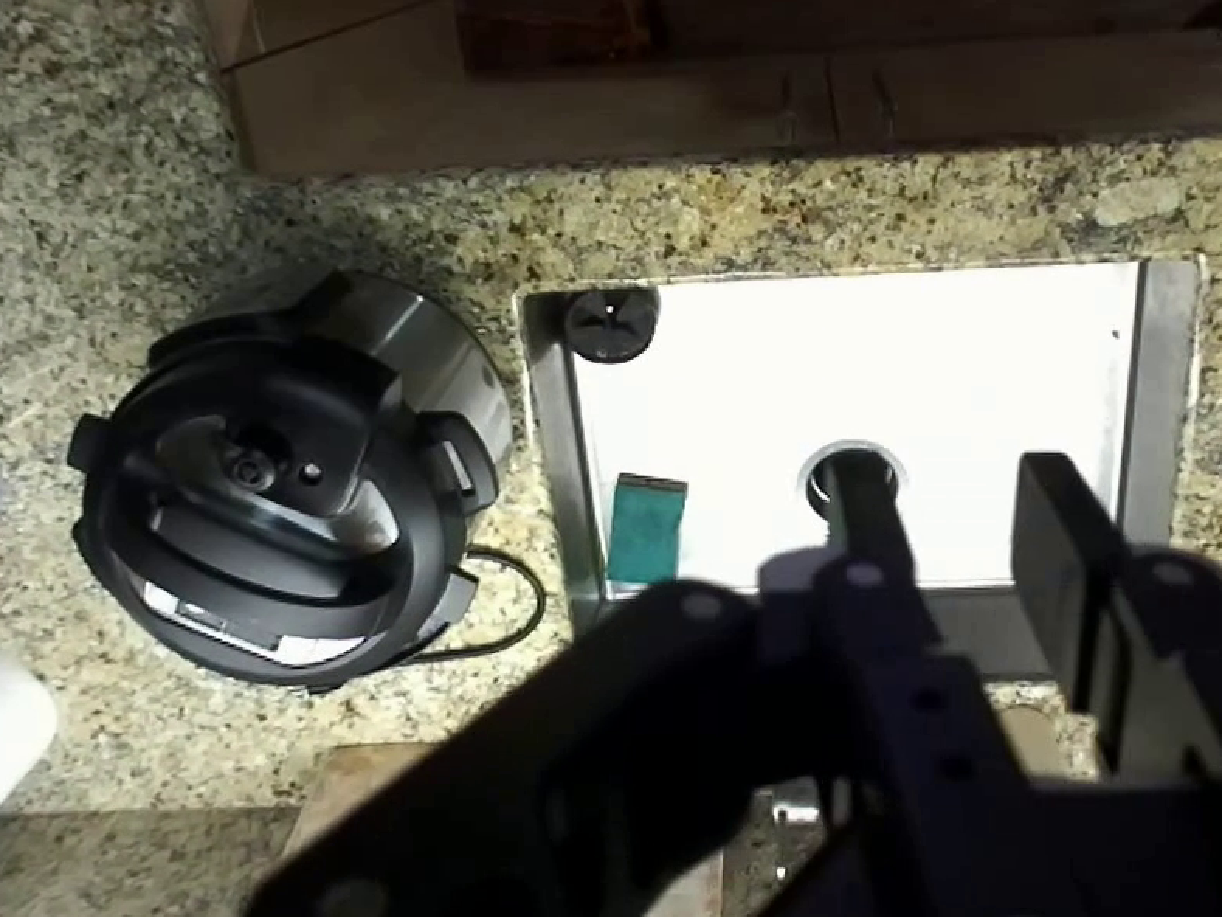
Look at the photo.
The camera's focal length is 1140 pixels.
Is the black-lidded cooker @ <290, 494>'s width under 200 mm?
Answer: no
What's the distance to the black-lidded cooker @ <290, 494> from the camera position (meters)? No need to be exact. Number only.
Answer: 0.66
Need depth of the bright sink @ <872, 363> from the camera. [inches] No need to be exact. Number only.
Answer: 42
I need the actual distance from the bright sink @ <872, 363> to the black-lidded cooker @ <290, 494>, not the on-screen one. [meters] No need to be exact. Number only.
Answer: 0.57
